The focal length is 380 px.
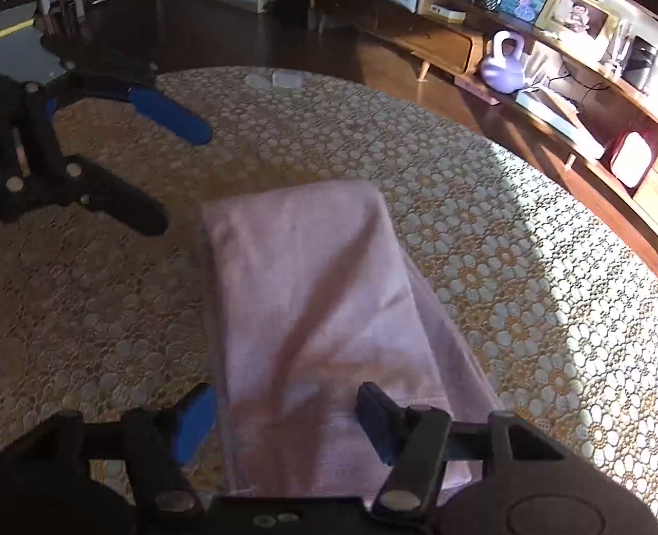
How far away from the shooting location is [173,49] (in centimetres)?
185.2

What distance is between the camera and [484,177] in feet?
1.139

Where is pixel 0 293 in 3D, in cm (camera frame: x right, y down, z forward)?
(-26.1, 1.4, 22.0)

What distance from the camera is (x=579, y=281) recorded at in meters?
0.276

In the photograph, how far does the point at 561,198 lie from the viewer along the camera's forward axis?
348mm

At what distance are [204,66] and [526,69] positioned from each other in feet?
4.891

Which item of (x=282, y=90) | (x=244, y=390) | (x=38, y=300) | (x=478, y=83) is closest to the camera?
(x=244, y=390)

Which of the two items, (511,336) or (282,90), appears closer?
(511,336)

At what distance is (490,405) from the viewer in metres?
0.183

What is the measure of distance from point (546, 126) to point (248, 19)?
2135 millimetres

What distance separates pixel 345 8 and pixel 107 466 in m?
2.200

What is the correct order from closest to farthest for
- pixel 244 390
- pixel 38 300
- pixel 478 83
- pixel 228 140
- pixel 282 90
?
pixel 244 390 < pixel 38 300 < pixel 228 140 < pixel 282 90 < pixel 478 83

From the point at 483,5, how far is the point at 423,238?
156.5cm

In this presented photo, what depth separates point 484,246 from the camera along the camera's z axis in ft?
0.934

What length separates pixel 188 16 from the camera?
8.080 ft

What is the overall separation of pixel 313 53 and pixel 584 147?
1.380 meters

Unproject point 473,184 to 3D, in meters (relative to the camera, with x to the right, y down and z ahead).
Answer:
(0.136, -0.079, 0.336)

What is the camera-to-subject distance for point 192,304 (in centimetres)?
23.5

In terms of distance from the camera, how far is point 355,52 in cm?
184.0

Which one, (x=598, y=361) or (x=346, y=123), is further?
(x=346, y=123)

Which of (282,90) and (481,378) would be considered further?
(282,90)

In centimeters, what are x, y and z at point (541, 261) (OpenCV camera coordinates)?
(17.8, -0.8, 28.3)

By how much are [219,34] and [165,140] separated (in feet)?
7.269
